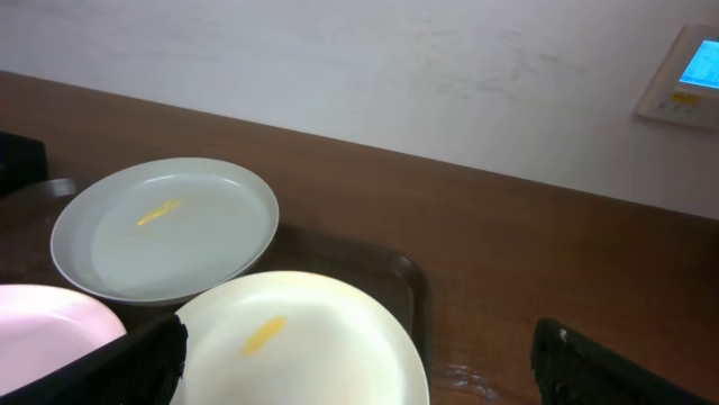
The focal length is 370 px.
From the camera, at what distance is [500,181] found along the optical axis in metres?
0.600

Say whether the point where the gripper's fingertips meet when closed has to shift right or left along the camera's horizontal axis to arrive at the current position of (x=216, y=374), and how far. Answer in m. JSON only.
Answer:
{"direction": "left", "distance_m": 0.095}

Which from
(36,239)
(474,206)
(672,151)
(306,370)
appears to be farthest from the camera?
(672,151)

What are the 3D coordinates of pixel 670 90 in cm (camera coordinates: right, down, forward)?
(45.2, -15.9, 51.9)

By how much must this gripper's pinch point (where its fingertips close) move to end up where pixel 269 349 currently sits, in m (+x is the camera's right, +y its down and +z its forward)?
(-0.064, 0.075, 0.175)

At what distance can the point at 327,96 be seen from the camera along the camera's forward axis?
60.2 centimetres

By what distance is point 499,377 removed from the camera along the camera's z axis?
0.286 metres

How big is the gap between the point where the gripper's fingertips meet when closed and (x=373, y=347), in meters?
0.201

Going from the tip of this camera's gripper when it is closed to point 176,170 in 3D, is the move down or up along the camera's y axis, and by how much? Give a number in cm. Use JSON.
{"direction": "up", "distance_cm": 6.9}

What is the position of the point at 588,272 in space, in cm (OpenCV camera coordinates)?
(27.4, 8.5, 42.7)

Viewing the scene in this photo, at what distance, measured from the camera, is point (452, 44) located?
1.757 ft

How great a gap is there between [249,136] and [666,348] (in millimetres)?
584

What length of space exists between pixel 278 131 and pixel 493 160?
372 millimetres

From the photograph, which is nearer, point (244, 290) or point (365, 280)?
point (244, 290)

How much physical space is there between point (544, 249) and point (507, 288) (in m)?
0.112

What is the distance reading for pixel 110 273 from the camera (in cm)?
30.6

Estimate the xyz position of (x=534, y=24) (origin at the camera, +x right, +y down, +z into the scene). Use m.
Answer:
(0.250, -0.248, 0.507)

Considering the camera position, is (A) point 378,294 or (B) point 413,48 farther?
(B) point 413,48

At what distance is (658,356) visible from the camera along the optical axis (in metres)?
0.333

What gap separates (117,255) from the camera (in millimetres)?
323

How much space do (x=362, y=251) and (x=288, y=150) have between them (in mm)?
261

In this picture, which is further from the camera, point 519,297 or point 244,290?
point 519,297

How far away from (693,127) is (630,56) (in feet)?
0.519

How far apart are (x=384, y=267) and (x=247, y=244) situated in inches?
5.43

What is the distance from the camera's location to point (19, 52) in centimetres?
63.7

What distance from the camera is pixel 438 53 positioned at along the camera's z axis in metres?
0.544

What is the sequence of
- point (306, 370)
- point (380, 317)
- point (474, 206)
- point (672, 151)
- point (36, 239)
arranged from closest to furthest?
point (306, 370)
point (380, 317)
point (36, 239)
point (474, 206)
point (672, 151)
